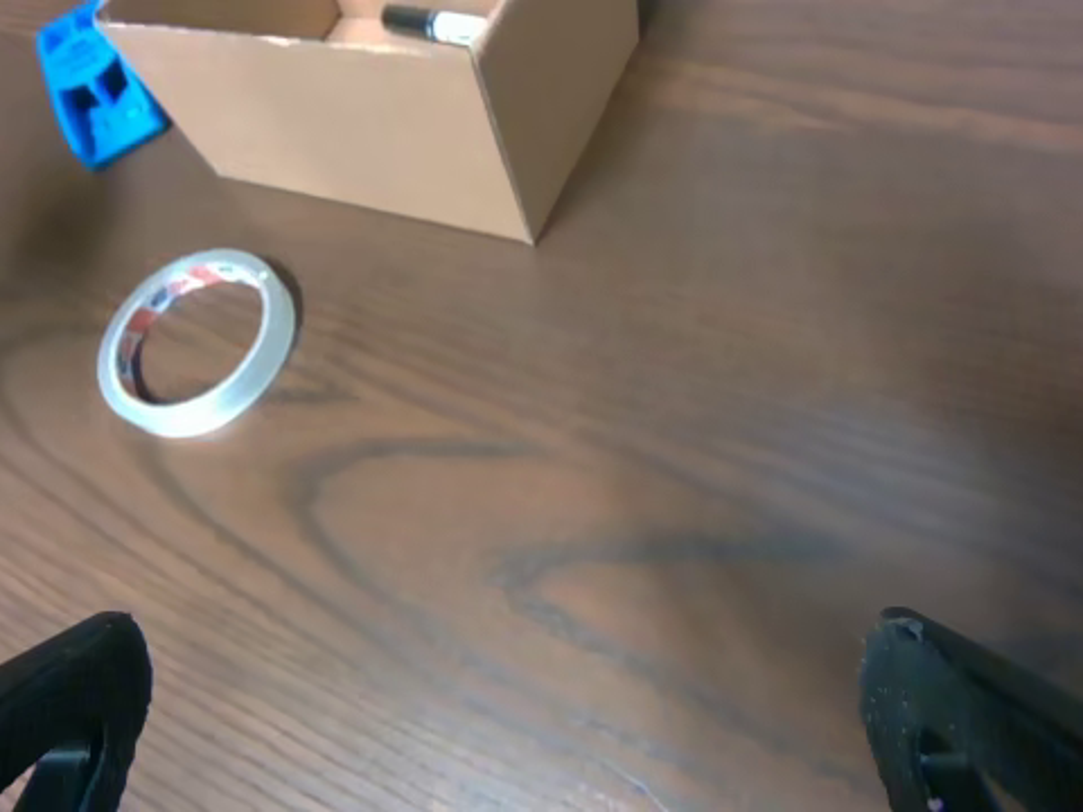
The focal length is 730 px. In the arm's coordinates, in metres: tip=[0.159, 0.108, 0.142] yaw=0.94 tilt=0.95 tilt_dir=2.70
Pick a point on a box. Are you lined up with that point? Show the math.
Box: at (332, 109)
Going straight down, the gripper lands at: (622, 747)
Offset right in the image ≈ -0.093 m
Offset up in the image ≈ 0.231 m
Image right, in the arm's axes = (cos(yaw), sin(yaw)) = (cos(0.94), sin(0.94)) = (0.590, 0.808)
Image up, in the arm's axes = (-sin(yaw), cos(yaw)) = (-0.808, 0.590)
Move = offset right × image right + offset up × image up = -0.093 × (0.590, 0.808) + 0.231 × (-0.808, 0.590) = (-0.242, 0.061) m
New position = tip + move = (0.159, 0.108) + (-0.242, 0.061) = (-0.083, 0.169) m
Distance to move = √((-0.242)² + 0.061²) = 0.250 m
Lined up (within 0.02 m)? 0.250 ≥ 0.02, so no
